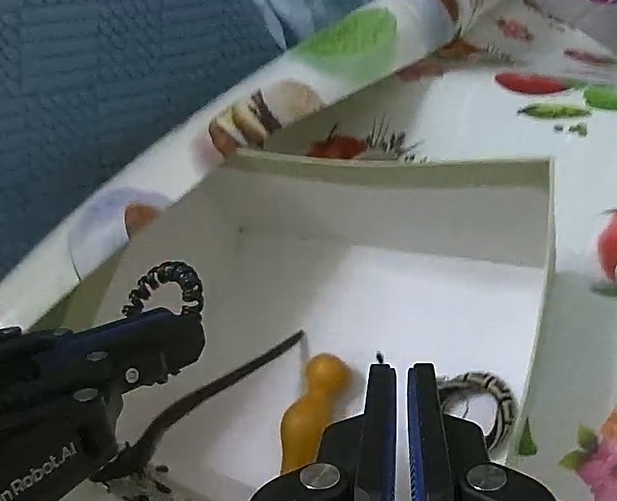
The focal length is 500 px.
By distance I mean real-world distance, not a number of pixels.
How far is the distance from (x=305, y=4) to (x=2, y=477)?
49.7 cm

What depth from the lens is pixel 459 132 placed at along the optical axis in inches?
13.82

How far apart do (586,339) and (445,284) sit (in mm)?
93

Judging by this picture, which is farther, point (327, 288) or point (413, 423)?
point (327, 288)

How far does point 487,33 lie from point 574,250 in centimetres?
38.3

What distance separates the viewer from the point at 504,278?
284 millimetres

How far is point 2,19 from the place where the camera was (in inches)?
10.16

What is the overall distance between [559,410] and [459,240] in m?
0.113

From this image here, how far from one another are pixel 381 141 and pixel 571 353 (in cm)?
21.7

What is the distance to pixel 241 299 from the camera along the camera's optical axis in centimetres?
36.0

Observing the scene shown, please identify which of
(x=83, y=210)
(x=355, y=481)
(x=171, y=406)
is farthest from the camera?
(x=171, y=406)

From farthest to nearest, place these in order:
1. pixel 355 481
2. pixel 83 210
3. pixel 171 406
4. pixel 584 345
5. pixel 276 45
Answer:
1. pixel 276 45
2. pixel 171 406
3. pixel 83 210
4. pixel 584 345
5. pixel 355 481

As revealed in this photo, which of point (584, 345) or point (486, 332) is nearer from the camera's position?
point (584, 345)

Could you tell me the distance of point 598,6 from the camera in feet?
2.889

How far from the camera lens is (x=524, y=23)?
569 mm

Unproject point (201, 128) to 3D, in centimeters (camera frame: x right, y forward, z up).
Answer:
(-6.6, 29.0, 7.3)

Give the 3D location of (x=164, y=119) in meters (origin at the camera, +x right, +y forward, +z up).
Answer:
(-0.117, 0.379, 0.103)

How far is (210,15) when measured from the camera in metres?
0.383

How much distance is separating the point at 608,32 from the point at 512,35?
1.611ft

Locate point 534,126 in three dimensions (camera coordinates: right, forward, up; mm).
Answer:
(161, 325, 91)

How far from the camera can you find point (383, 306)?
0.311m

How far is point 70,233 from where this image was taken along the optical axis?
0.844ft

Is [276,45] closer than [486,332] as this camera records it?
No
